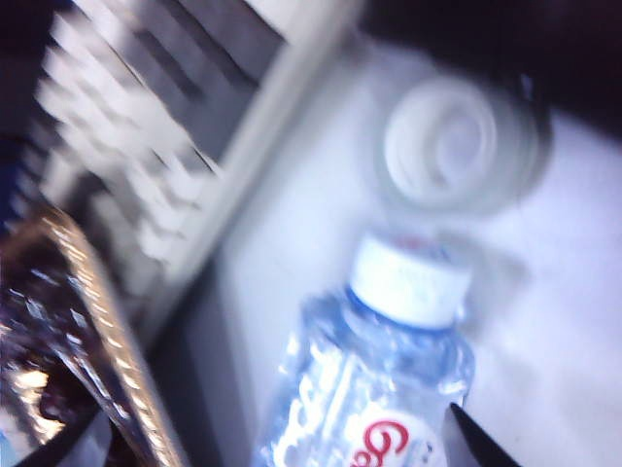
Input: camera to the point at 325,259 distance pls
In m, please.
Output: The depth is 0.187 meters.
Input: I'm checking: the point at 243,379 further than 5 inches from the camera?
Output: yes
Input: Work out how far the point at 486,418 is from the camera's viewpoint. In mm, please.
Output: Depth: 145 millimeters.
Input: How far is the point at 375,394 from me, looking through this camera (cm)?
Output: Somewhere near 11.2 centimeters.
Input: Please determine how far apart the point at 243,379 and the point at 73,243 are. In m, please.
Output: Best guess: 0.104 meters.
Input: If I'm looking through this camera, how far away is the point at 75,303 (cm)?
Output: Close to 19.9 centimeters.
